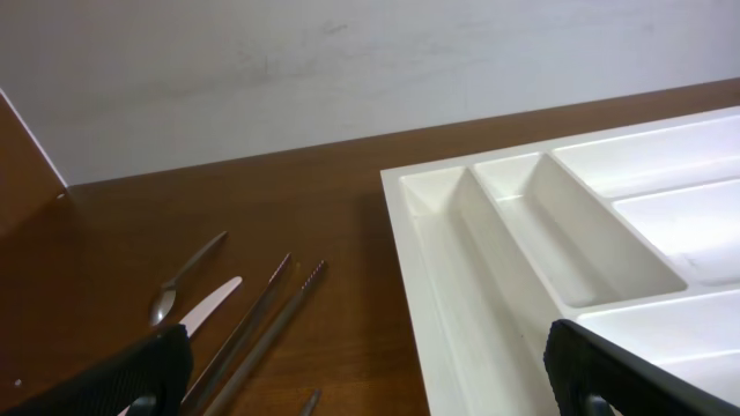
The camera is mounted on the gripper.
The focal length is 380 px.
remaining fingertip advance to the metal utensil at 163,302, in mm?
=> 210 mm
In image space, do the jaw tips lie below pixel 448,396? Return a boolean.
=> false
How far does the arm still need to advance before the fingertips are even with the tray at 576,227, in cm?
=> 23.6 cm
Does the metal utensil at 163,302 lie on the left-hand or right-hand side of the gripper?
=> left
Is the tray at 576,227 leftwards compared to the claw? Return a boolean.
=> false
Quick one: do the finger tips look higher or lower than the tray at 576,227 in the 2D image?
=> lower
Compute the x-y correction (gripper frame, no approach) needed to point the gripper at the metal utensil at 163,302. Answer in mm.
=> left by 199 mm, then down by 165 mm
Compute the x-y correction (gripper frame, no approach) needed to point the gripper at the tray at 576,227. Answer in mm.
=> right by 191 mm, then down by 96 mm
